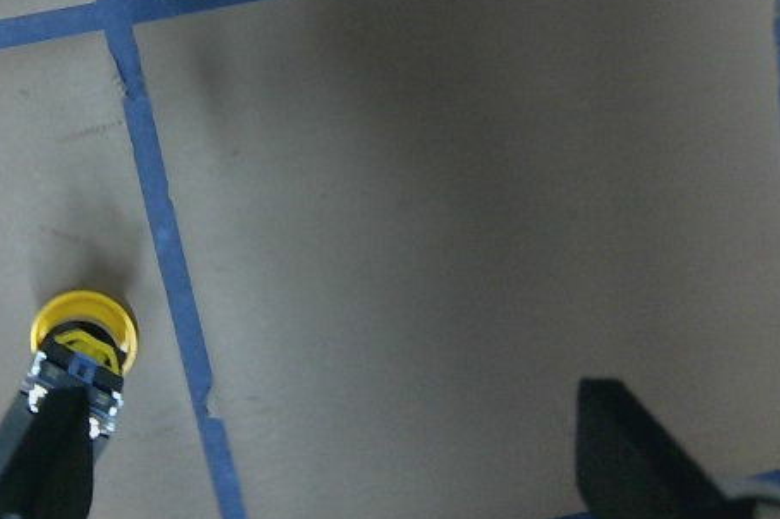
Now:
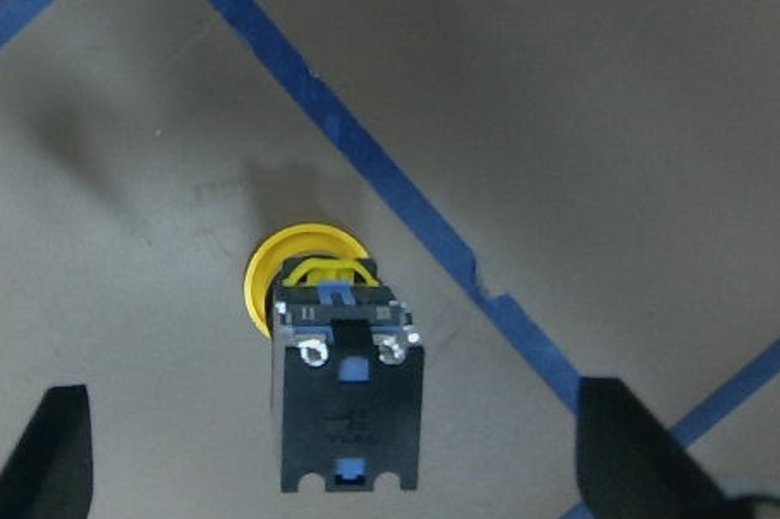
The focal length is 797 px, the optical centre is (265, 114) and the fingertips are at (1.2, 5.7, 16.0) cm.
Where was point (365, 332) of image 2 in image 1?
[82, 406]
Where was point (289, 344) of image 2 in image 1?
[23, 389]
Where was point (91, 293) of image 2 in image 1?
out of view
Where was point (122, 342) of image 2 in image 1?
out of view
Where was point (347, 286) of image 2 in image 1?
[96, 365]
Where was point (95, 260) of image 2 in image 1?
out of view
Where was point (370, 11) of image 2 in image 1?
[230, 176]
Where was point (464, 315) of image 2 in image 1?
[183, 419]
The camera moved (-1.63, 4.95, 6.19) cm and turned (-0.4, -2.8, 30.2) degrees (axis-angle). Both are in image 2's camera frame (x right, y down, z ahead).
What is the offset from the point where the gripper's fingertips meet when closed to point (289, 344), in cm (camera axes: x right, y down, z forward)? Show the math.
Same point in image 1: (23, 389)
Lens distortion: small
Corrected for the turn = (23, 389) rotated by (0.4, 2.8, -30.2) degrees = (231, 454)
Parallax in y = 454 - 344 = 110 px
Pixels from centre = 454 - 114 = 340 px
Depth = (focal length · move down - pixels from centre · move ahead) / parallax = (797 · 4.95 - 340 · 6.19) / 110 = (3945.15 - 2104.6) / 110 = 1840.55 / 110 = 16.7 cm
Right of the camera = (x - centre x) · depth / focal length = (289 - 265) · 16.7 / 797 = 0.5 cm
Down from the camera = (y - centre y) · depth / focal length = (344 - 114) · 16.7 / 797 = 4.8 cm
Offset = (right, down, depth) - fingertips = (0.5, 4.8, 16.7) - (1.2, 5.7, 16.0) = (-0.7, -0.9, 0.7) cm
Between the fingers? maybe
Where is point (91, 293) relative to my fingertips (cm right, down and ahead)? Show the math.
Same point in image 1: out of view, so can't triangulate
Depth ≈ 23.5 cm
Right of the camera = (x - centre x) · depth / focal length = (91 - 265) · 23.5 / 797 = -5.1 cm
Down from the camera = (y - centre y) · depth / focal length = (293 - 114) · 23.5 / 797 = 5.3 cm
Offset = (right, down, depth) - fingertips = (-5.1, 5.3, 23.5) - (1.2, 5.7, 16.0) = (-6.3, -0.4, 7.5) cm
Between the fingers? no
